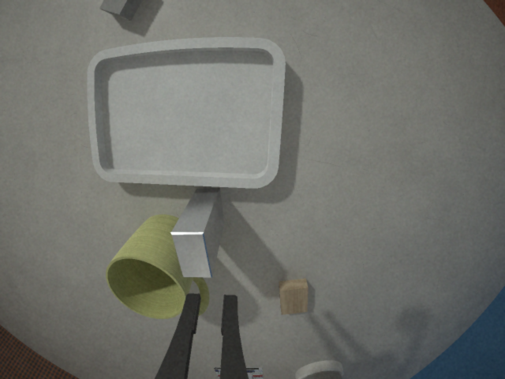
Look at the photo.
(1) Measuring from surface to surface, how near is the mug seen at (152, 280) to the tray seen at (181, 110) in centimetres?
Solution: 3.9
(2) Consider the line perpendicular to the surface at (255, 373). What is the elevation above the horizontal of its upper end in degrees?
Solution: 90
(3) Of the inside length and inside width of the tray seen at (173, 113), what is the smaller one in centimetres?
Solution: 10.3
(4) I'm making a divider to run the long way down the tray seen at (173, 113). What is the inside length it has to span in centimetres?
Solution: 15.3
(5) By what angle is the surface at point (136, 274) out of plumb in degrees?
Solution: 2
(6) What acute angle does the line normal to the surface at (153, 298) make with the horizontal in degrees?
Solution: 1
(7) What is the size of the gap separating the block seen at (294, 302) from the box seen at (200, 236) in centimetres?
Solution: 9.6
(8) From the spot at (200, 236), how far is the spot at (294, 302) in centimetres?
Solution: 16.8
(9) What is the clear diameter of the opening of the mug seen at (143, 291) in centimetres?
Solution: 7.0
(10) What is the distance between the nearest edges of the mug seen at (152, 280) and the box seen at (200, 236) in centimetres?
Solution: 1.0
